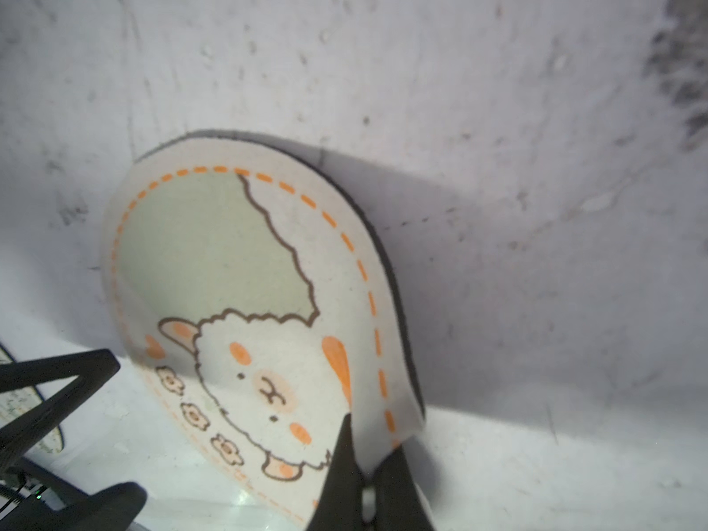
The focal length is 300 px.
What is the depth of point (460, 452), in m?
0.101
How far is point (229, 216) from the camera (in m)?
0.098
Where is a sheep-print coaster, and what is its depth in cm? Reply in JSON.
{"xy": [251, 288], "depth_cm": 10.8}
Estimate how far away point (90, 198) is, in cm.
12.1
